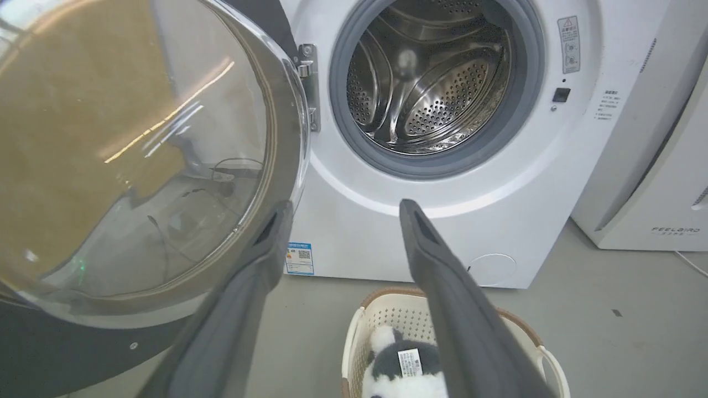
### Give the 3D distance separating the surface at (524, 309) and the surface at (323, 52).
[A] 37 cm
[B] 71 cm
[C] 20 cm
[D] 135 cm
B

### I'd like to know how much farther the surface at (524, 309) is than the surface at (478, 172) from where the camera is.
[A] 27 cm
[B] 6 cm
[C] 3 cm
[D] 12 cm
D

### Where along the depth axis is the surface at (323, 52), counting from the camera?
[A] 23 cm
[B] 77 cm
[C] 42 cm
[D] 13 cm
C

### What's the depth of the surface at (608, 366) in this frame?
[A] 76 cm
[B] 51 cm
B

